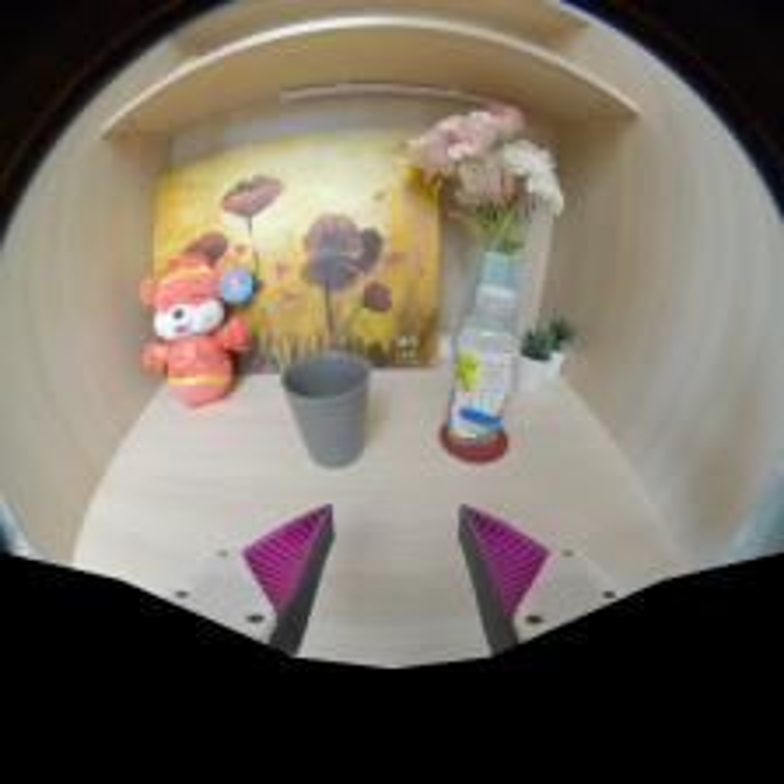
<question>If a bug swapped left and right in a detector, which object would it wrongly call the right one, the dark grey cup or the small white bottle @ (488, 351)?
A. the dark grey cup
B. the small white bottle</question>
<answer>A</answer>
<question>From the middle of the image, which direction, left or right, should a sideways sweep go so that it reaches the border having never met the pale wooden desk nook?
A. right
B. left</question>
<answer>A</answer>
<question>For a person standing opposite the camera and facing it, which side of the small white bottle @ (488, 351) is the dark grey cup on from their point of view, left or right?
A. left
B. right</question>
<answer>B</answer>
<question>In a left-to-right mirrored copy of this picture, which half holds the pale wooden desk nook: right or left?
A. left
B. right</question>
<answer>B</answer>
